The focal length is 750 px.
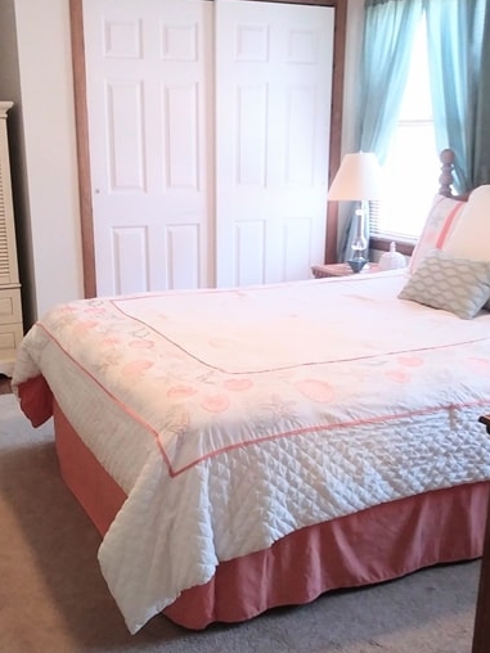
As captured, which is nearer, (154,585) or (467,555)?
(154,585)

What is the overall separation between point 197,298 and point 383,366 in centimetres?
113

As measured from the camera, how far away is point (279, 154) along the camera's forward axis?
189 inches

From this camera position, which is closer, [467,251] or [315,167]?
[467,251]

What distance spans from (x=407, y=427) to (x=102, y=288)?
2723 millimetres

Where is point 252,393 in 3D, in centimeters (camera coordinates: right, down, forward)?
(2, 19, 208)

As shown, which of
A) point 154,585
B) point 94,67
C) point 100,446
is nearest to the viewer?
point 154,585

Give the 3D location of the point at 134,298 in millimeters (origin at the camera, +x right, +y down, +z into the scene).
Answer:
(-470, -116, 3198)

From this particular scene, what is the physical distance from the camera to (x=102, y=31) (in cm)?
423

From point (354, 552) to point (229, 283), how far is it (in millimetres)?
2798

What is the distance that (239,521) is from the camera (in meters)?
1.96

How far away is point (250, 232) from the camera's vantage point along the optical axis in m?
4.82

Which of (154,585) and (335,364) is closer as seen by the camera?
(154,585)

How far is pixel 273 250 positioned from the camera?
4.92 meters

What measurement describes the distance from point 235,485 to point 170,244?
286 centimetres

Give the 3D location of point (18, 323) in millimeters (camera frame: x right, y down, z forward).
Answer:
(-1320, -18, 4371)

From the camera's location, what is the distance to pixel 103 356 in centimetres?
248

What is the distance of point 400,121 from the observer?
180 inches

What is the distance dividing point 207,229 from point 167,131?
631 mm

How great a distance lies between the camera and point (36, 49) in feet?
13.4

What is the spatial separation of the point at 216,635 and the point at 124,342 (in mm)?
1008

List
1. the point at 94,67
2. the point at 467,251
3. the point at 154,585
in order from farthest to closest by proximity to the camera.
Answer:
the point at 94,67 > the point at 467,251 > the point at 154,585

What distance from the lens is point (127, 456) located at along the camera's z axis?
2.11m
